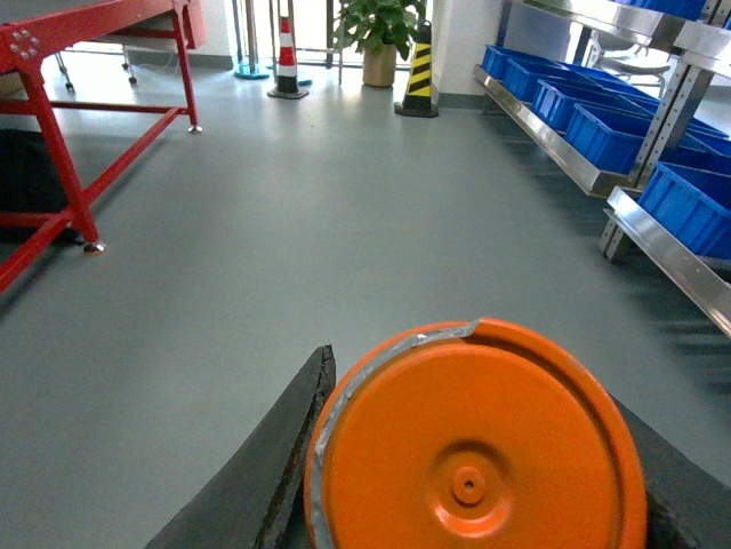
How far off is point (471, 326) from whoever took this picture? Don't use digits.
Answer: seven centimetres
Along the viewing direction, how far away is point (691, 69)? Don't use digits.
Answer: one hundred fifty-five centimetres
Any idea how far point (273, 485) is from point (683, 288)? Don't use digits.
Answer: one hundred sixty-five centimetres
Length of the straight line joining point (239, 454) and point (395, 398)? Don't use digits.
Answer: three centimetres
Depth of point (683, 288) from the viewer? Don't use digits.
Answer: one hundred forty centimetres
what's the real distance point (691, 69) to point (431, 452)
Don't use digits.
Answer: one hundred ninety-nine centimetres
